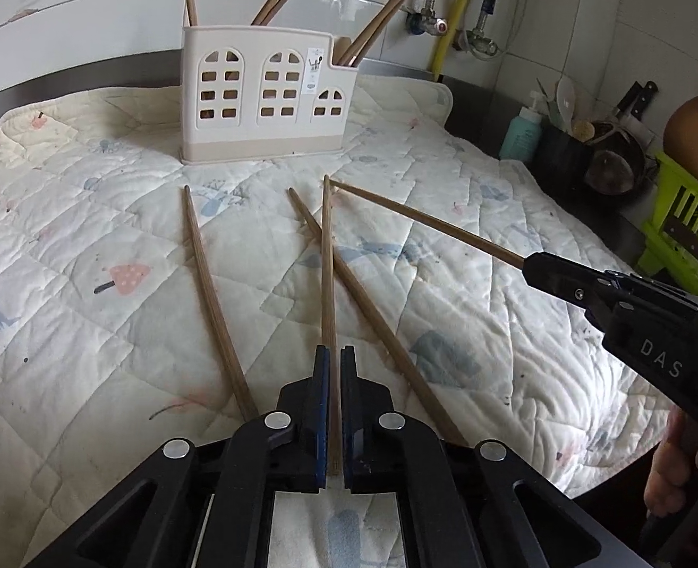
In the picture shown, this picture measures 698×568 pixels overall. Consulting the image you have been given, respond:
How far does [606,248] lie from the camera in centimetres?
35.2

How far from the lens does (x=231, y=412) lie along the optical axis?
12.7 cm

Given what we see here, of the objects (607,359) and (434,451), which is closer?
(434,451)

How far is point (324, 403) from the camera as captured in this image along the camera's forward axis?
0.090 metres

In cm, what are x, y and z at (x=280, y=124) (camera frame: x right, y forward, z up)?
(-7.1, 30.8, 16.6)

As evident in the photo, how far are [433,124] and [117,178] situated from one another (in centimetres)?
54.8

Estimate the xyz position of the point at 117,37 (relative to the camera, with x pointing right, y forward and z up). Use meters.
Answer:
(-0.313, 0.261, 0.333)

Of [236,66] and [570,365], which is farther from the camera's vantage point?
[236,66]

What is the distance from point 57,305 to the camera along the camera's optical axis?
0.444 ft

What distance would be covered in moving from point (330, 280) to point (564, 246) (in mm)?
284

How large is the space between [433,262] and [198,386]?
0.178 meters

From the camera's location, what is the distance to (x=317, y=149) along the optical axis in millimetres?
356

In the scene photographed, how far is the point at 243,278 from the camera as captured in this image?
188mm

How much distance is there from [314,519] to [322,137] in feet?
1.172

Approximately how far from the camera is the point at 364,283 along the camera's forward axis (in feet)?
0.674

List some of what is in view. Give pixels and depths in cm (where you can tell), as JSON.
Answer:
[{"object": "chopstick", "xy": [328, 259], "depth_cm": 20.7}, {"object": "dark utensil pot", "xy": [564, 152], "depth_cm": 45.3}, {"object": "cream utensil holder", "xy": [265, 98], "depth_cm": 27.9}, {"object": "quilted mat", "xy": [67, 259], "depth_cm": 16.1}, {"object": "green rack", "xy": [684, 226]}, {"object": "teal bottle", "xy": [521, 133], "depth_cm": 50.7}]

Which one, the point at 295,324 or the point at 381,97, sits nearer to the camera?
the point at 295,324

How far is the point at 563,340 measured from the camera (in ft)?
0.652
